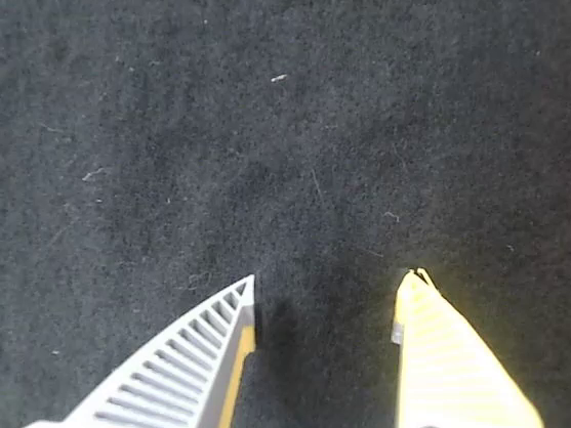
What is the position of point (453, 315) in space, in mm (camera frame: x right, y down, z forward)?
(38, 23, 107)

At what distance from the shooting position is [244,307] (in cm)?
11.0

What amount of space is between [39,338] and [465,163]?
0.445 ft

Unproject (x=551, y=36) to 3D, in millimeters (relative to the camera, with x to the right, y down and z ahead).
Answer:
(75, -50, 134)

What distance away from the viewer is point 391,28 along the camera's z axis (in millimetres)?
137

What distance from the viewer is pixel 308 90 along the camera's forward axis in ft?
0.45

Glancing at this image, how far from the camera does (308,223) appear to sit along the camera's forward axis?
0.14 meters

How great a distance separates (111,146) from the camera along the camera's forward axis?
0.14m

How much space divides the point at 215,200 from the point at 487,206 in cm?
7.8

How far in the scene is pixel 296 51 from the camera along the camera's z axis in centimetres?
13.9

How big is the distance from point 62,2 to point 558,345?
17.7 cm

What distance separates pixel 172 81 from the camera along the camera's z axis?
14.1 cm

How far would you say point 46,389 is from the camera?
0.14m

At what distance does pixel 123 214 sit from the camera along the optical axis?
139 millimetres

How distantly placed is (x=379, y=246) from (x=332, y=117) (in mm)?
40

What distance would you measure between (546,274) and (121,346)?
0.405 ft

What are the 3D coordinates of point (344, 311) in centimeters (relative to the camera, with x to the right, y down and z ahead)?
(1.7, 2.8, 13.4)

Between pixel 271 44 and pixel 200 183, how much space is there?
4.6 cm
